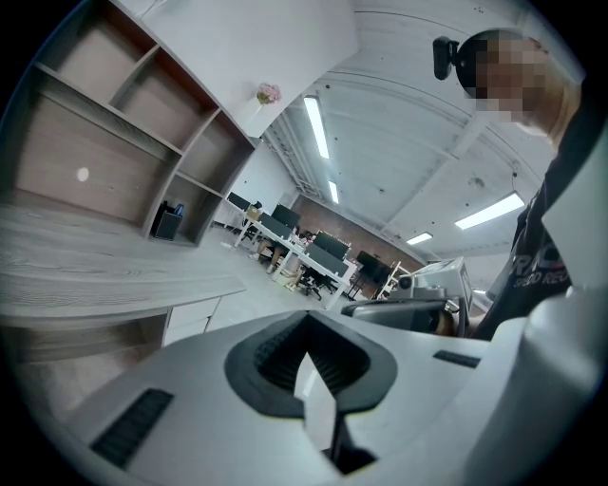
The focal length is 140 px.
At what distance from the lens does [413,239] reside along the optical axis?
2.75 meters

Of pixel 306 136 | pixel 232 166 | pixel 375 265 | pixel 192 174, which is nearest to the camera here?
pixel 192 174

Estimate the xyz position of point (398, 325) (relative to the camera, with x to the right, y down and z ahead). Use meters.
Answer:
(0.077, 0.070, 0.098)

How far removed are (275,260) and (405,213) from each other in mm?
2904

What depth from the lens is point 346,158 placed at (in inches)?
96.47

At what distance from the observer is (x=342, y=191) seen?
3803 mm

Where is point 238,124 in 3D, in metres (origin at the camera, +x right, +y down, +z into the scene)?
(-0.279, -0.483, 0.467)

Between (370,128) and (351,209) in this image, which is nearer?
(370,128)

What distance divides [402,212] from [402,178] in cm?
88.4

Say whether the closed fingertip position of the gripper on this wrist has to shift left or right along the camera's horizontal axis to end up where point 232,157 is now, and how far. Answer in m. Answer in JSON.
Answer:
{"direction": "left", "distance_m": 0.351}

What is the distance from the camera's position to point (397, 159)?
5.682ft

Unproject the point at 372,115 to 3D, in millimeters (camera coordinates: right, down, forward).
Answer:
(790, -1501, 1292)

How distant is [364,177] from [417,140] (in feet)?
4.81

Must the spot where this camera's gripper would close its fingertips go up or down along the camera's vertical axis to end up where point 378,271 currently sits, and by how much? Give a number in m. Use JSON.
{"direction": "down", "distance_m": 0.829}

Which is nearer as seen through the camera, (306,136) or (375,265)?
(306,136)

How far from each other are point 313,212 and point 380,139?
3106 millimetres

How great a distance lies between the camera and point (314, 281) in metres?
2.76

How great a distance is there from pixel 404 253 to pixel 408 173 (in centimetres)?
273.2

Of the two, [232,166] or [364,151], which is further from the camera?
[364,151]

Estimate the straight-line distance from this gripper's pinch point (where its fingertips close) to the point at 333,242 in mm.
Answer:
2213

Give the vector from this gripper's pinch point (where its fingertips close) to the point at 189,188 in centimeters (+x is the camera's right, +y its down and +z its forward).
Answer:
(-48.4, -26.9, 36.3)

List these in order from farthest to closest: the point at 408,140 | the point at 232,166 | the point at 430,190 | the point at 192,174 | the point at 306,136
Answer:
the point at 306,136, the point at 430,190, the point at 408,140, the point at 232,166, the point at 192,174

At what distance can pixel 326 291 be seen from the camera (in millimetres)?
3422

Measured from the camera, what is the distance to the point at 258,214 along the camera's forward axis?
8.549ft

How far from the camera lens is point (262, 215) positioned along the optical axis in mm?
2585

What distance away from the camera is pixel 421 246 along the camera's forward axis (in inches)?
136.24

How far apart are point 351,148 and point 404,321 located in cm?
267.0
